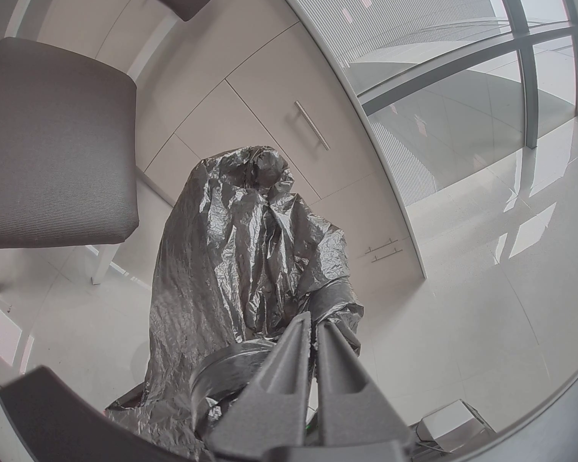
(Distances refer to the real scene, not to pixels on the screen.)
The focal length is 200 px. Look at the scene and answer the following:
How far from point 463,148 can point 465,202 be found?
1.172 feet

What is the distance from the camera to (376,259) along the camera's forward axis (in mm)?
854

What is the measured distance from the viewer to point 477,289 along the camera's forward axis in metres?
0.716

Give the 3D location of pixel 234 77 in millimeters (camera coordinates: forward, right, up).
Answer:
(387, -139, 363)

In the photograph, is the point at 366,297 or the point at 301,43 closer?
the point at 301,43

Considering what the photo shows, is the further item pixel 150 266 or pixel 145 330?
pixel 150 266

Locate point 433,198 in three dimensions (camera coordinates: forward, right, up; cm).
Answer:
(117.8, 103.4, 22.0)

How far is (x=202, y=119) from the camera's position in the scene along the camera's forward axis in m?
0.466

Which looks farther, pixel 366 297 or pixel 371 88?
pixel 366 297

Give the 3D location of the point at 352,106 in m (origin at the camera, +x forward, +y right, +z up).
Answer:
(0.414, 0.152, 0.307)

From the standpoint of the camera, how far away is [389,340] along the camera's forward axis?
0.895m

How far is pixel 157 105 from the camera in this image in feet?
1.428

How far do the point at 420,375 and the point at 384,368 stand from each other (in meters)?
0.187

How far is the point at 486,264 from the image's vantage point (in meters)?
0.736

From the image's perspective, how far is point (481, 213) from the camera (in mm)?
876

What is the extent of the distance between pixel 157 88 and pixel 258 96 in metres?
0.292

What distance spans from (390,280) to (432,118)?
93.6 cm

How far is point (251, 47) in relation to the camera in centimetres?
33.3

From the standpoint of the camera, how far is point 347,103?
1.347ft

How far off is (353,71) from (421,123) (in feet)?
1.563

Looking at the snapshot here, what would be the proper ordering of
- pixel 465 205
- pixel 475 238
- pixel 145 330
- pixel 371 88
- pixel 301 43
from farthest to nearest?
pixel 465 205
pixel 475 238
pixel 371 88
pixel 145 330
pixel 301 43

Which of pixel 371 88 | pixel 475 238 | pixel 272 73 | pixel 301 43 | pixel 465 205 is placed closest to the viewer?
pixel 301 43

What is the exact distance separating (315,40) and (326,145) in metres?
0.253
